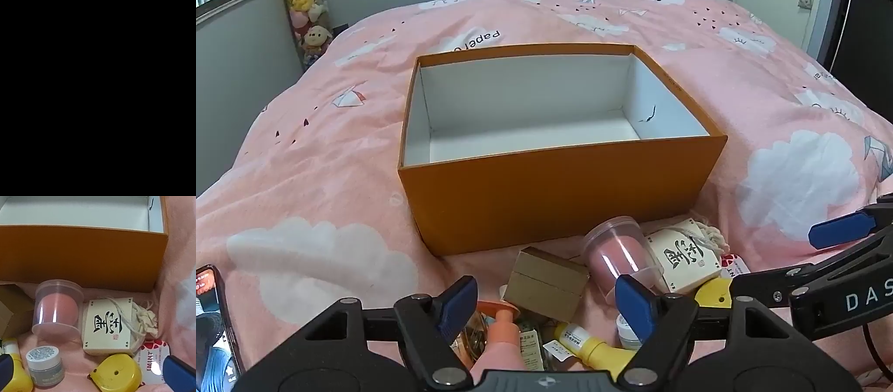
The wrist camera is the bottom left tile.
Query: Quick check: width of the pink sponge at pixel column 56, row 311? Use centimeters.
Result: 4.9 centimeters
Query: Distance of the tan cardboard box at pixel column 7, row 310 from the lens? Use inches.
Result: 10.3 inches
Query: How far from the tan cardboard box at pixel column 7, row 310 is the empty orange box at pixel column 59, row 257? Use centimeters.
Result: 8.7 centimeters
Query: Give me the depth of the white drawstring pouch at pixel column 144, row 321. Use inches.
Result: 10.3 inches
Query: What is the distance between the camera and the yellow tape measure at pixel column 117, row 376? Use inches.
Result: 9.6 inches
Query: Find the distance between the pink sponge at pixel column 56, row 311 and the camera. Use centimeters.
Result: 26.6 centimeters
